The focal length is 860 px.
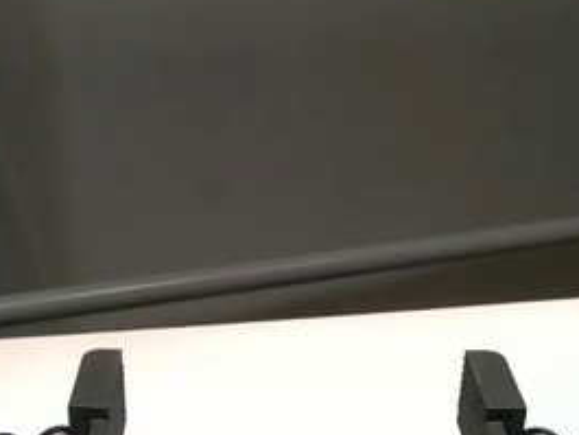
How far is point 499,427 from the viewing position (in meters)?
0.15

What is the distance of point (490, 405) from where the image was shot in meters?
0.15

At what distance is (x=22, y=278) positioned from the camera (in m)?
0.87

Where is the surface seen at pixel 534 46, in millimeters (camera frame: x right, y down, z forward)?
(268, -188, 938)

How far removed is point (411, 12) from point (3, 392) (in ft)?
2.06

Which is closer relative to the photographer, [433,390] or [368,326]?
[433,390]

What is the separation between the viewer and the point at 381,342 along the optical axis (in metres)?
0.41

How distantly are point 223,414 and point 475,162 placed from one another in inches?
26.59

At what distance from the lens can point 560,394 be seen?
0.38 meters

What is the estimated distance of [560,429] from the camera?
361 mm

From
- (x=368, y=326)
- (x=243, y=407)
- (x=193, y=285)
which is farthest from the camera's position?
(x=193, y=285)

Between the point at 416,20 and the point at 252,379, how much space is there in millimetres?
580

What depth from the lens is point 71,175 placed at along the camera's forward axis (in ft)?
2.72

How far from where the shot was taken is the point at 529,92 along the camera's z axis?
3.156 feet

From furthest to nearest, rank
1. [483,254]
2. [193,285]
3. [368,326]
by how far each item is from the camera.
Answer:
[483,254] → [193,285] → [368,326]

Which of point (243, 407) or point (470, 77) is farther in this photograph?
point (470, 77)

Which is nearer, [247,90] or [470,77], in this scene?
[247,90]

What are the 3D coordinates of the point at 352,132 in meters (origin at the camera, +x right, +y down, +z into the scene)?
(0.066, -0.091, 0.908)

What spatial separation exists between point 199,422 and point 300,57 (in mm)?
555

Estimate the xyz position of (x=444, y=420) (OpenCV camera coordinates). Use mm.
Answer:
(63, 83, 364)

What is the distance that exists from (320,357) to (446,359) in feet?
0.19

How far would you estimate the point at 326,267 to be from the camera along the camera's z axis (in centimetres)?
74.9

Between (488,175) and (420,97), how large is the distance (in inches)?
5.52
